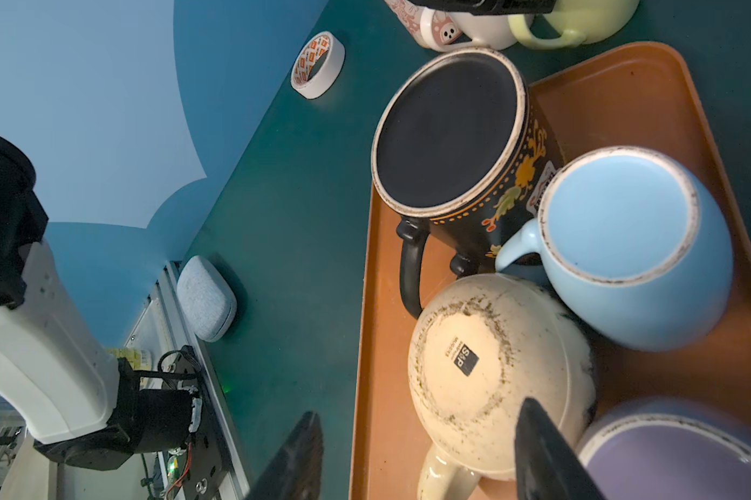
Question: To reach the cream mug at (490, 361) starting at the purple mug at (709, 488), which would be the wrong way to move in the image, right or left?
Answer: right

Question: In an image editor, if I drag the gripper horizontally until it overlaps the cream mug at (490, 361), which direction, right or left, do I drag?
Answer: right

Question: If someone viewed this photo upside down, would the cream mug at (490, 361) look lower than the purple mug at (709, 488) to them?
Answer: yes

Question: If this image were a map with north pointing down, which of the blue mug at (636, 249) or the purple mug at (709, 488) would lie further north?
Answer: the purple mug

